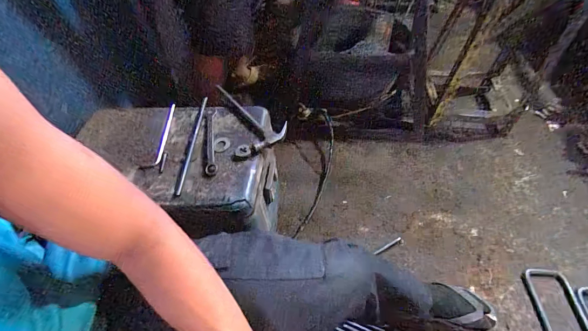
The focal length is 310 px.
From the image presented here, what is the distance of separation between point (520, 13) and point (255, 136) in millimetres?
850

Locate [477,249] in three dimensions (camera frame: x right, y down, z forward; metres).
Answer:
(0.560, 0.258, 0.937)

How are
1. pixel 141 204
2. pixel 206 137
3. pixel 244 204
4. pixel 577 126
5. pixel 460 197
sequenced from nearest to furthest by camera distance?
pixel 141 204, pixel 244 204, pixel 206 137, pixel 460 197, pixel 577 126

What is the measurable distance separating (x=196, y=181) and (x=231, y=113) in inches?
8.52

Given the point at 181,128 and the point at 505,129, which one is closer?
the point at 181,128

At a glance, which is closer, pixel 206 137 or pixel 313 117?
pixel 206 137

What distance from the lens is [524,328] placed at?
78.6 cm

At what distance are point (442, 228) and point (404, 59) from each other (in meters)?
0.59

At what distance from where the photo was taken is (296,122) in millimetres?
1368

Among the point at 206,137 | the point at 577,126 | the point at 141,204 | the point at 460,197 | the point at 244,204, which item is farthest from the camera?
the point at 577,126

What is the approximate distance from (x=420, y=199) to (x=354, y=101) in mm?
467

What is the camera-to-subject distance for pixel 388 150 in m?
1.17

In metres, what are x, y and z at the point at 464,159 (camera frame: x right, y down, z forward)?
(0.641, -0.021, 1.155)

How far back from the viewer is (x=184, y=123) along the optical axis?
0.81 metres

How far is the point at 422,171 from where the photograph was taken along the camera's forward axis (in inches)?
43.86

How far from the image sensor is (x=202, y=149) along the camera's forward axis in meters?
0.75

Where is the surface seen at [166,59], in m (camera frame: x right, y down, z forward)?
(-0.341, -0.286, 0.822)

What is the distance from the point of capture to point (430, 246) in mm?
949

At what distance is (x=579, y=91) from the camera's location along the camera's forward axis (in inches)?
45.54

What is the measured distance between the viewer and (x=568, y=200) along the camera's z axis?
1.04m

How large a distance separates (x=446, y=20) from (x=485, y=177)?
64.0cm

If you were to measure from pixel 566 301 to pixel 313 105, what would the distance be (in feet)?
3.29

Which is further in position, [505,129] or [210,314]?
[505,129]
